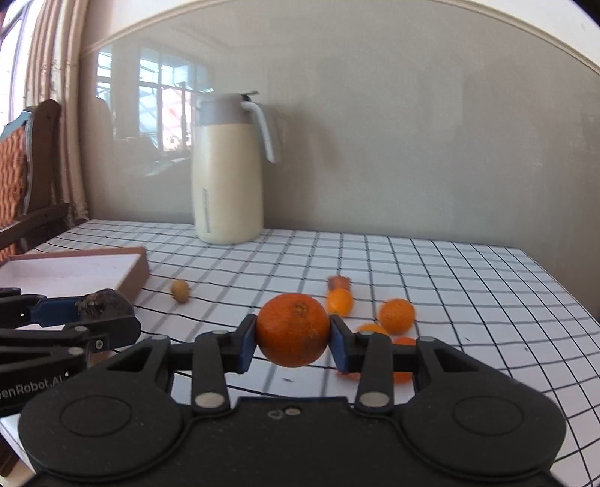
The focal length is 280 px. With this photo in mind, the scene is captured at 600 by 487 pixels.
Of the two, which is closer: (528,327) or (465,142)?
(528,327)

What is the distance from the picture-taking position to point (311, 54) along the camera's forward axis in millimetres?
468

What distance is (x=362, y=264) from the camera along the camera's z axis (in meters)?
0.436

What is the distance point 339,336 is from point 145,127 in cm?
72.6

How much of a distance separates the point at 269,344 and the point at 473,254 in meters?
0.510

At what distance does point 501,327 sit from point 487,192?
0.363 meters

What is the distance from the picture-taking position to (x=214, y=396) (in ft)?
0.190

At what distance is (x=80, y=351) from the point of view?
8.6 cm

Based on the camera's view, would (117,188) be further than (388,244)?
Yes

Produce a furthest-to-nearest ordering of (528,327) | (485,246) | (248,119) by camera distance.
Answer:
(485,246)
(248,119)
(528,327)

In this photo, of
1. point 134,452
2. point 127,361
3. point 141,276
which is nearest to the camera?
point 134,452

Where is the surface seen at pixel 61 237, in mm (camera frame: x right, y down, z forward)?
(-610, -45, 550)

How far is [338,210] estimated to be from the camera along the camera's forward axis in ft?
1.913

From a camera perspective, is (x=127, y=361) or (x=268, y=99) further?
(x=268, y=99)

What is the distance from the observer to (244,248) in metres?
0.497

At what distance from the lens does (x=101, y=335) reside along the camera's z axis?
12.4 cm

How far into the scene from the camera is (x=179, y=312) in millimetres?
313

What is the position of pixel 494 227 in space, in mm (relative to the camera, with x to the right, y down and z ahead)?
(460, -61, 516)

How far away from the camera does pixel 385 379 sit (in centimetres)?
6.5

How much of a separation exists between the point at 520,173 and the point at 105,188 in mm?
1104

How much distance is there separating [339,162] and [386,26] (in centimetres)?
33.1

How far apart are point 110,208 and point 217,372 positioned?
0.850 meters

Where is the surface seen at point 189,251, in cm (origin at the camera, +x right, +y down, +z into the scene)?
(-18.5, -0.5, 48.1)
